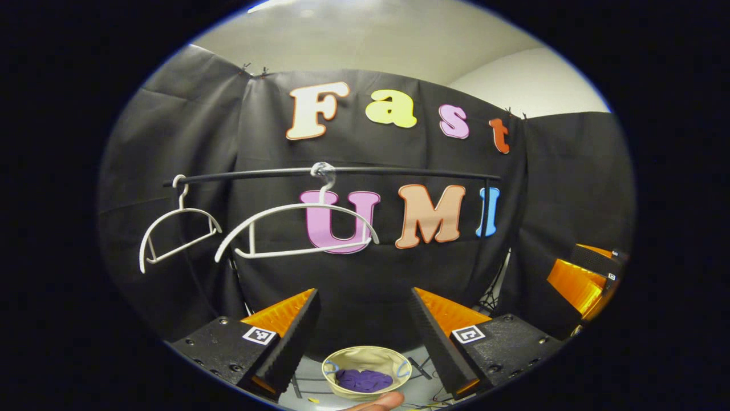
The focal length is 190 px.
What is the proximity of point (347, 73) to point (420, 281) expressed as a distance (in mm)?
1203

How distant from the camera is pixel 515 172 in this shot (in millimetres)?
719

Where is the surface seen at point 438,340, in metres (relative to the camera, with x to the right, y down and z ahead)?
(0.038, 0.076, 0.064)

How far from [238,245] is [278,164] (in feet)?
1.39

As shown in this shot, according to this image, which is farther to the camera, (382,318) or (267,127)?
(382,318)

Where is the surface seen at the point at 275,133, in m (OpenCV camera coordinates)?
(-0.381, -0.365, 0.647)

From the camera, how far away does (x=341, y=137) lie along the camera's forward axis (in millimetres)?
673

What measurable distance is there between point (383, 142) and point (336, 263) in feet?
1.94

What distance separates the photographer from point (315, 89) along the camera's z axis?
0.63 meters

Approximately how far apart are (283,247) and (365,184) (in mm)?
437

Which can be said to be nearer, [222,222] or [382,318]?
[222,222]

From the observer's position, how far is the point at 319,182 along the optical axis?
67.9 centimetres

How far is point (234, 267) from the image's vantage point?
0.63 meters

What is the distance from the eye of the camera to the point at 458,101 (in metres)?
0.70

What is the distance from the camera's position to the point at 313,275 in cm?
69.9

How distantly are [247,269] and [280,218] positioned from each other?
32.0cm

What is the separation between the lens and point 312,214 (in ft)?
2.25

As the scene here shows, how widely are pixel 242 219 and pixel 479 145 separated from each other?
1.14 metres

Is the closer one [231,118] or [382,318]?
[231,118]

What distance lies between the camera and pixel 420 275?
767 mm

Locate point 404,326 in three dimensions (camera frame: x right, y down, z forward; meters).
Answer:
(0.217, 0.739, 0.797)
